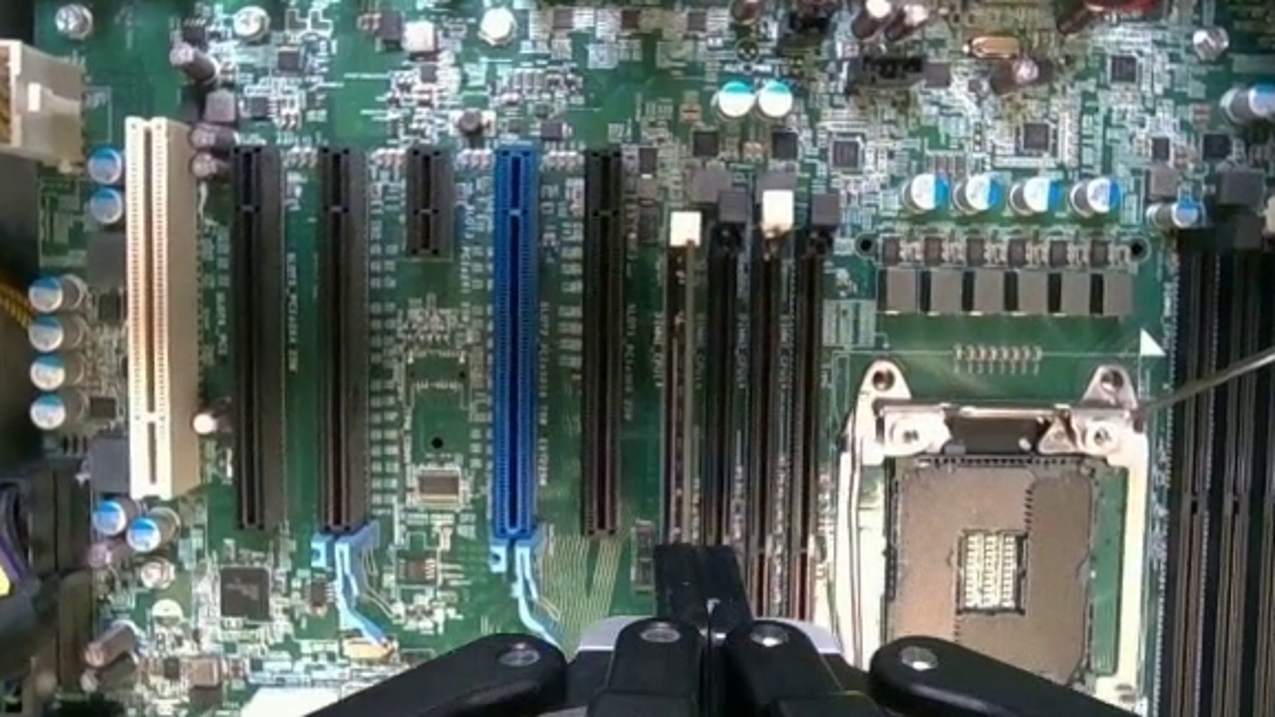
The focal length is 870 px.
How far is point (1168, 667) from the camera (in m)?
0.214
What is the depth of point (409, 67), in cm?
20.7
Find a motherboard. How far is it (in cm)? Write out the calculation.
Pixel: (464, 287)
Edges: (37, 368), (1177, 291)
Span in the image = √((1177 - 37)² + (368 - 291)²) = 1143 px
Actual span ≈ 27.3 cm
Depth = focal length · actual span / span in the image = 870 · 27.3 / 1143 = 20.8 cm
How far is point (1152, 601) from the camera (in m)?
0.215
